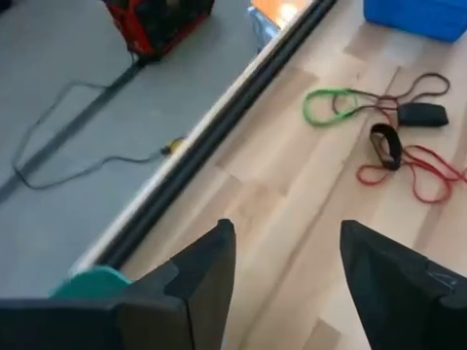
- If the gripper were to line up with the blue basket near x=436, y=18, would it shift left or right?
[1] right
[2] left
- 1
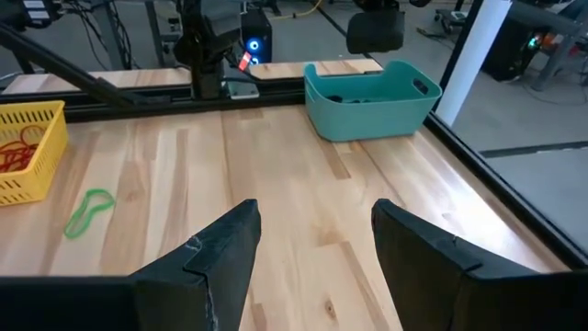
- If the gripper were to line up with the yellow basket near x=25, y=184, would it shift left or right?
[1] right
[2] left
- 2
